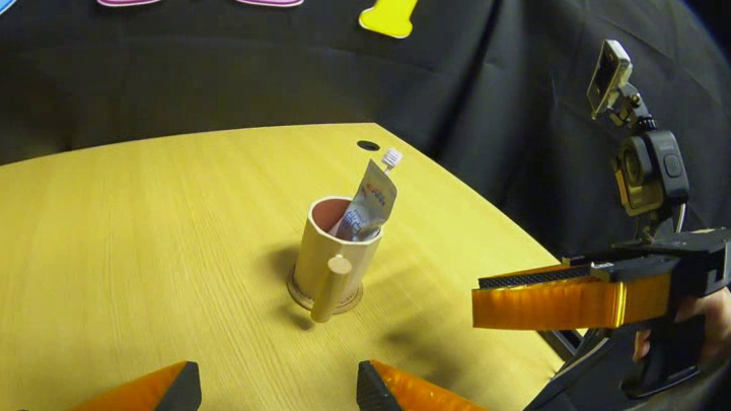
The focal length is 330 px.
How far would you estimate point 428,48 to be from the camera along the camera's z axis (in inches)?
28.80

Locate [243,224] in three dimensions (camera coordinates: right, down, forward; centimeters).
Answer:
(-15.7, 2.8, 40.0)

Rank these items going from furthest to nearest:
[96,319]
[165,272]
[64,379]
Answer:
1. [165,272]
2. [96,319]
3. [64,379]

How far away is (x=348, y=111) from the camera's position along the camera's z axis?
73.9cm

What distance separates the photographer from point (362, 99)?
2.422 feet

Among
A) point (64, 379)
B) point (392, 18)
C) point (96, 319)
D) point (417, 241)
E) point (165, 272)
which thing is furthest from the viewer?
point (392, 18)

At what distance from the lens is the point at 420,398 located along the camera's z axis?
0.11 meters

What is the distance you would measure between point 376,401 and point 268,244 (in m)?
0.30

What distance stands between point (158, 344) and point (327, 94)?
61.9 cm

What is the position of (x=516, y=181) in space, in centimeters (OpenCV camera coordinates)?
(46.9, -8.9, 92.1)

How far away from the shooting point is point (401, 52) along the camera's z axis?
0.70 m

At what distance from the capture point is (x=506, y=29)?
2.476ft

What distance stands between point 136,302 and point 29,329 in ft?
0.43

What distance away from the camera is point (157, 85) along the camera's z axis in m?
0.43

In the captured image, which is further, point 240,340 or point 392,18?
point 392,18

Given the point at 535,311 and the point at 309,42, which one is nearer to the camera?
the point at 535,311

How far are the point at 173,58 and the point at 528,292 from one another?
0.59 metres

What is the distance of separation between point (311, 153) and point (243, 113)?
6.51 inches

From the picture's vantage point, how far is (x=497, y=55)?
31.62 inches

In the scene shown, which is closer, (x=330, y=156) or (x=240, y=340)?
(x=240, y=340)

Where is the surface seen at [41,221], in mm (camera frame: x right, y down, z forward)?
(-425, 16, 271)

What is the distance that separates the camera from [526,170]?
89.4 centimetres

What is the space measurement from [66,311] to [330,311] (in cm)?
27.2
